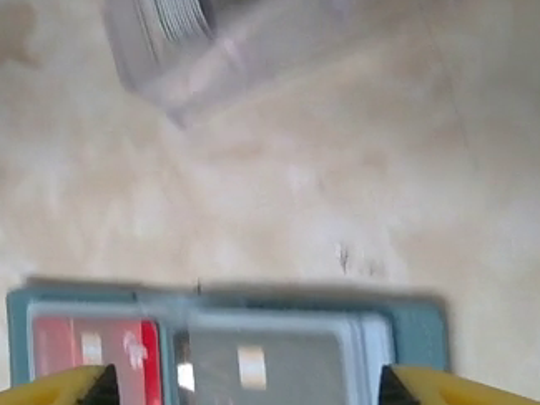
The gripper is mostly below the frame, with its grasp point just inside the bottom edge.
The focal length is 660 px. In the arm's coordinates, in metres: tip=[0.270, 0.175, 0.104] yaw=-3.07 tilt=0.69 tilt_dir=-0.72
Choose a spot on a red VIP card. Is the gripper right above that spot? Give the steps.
Red VIP card: pixel (67, 342)
Going straight down, the gripper lands at: (423, 287)
Offset right in the picture ≈ -0.119 m
Offset up in the picture ≈ -0.028 m
Picture right, in the arm's axes = (cos(yaw), sin(yaw)) = (cos(-3.07), sin(-3.07)) = (-0.997, -0.072)
Picture up, in the arm's axes = (-sin(yaw), cos(yaw)) = (0.072, -0.997)
Move = offset right × picture right + offset up × picture up = -0.119 × (-0.997, -0.072) + (-0.028) × (0.072, -0.997) = (0.117, 0.036) m
Target = tip + move = (0.270, 0.175) + (0.117, 0.036) = (0.387, 0.211) m
Length of the move = √(0.117² + 0.036²) = 0.122 m
Lined up (within 0.02 m)? 0.122 ≥ 0.02, so no
